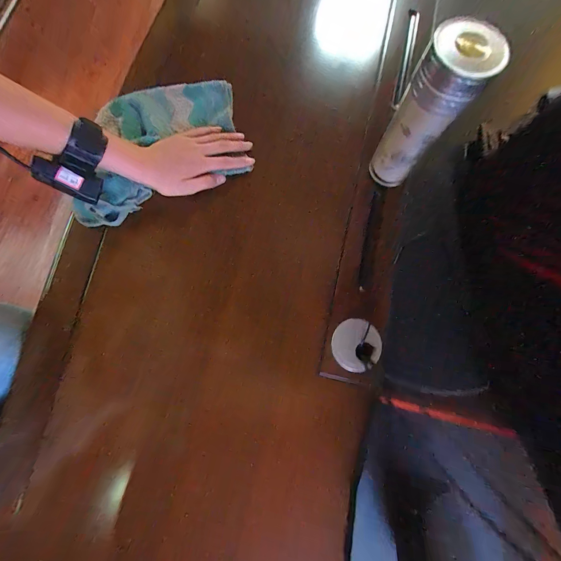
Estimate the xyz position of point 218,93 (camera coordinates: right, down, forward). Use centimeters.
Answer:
(-9.7, -29.3, 41.6)

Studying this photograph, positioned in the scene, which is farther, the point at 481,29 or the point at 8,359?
the point at 8,359

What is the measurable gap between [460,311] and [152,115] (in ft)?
1.909

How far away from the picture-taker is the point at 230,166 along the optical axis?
15.69 inches

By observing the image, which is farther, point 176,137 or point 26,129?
point 176,137

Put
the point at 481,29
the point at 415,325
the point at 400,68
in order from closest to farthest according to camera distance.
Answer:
the point at 481,29 < the point at 415,325 < the point at 400,68

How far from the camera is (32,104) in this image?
29.3cm

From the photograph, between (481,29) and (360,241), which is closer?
(481,29)

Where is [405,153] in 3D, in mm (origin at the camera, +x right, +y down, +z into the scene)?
(165, -167, 350)

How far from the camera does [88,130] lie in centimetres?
32.8

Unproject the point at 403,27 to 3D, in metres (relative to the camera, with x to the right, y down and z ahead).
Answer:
(0.260, -0.533, 0.560)

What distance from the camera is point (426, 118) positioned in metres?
0.294

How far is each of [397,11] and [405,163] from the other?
49.5 centimetres

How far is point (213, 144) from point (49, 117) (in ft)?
0.617

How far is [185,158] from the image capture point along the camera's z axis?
1.242 feet

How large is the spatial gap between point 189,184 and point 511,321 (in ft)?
1.690

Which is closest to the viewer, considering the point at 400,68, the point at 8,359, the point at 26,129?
the point at 26,129

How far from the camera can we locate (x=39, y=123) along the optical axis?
0.986ft

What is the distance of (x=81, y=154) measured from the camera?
32.6 cm

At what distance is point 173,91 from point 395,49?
556 millimetres

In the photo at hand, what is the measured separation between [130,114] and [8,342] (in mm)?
373

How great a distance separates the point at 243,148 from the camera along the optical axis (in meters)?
0.415

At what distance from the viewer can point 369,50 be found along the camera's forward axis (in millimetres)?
820
